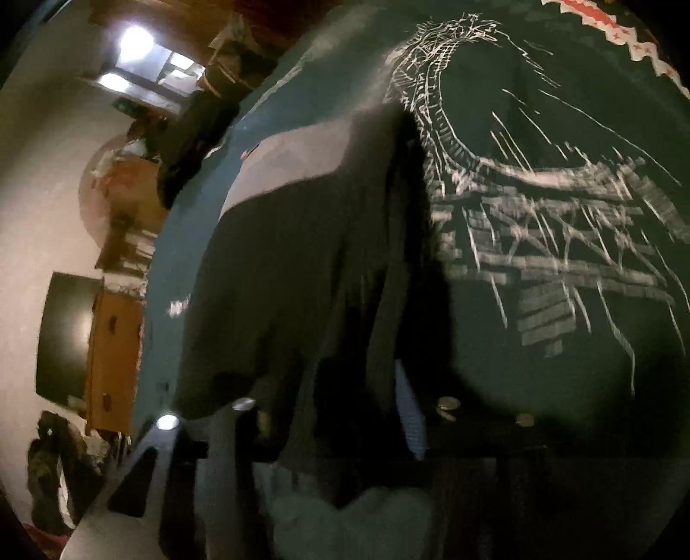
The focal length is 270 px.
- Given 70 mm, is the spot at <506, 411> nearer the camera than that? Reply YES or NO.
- NO
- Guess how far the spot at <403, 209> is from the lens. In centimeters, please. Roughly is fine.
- 16 cm
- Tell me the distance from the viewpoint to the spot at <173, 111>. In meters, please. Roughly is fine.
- 1.46 m
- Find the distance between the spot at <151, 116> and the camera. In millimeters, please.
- 1382 mm
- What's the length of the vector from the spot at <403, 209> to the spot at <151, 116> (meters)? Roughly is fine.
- 2.44 m
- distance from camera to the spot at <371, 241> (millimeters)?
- 166 mm
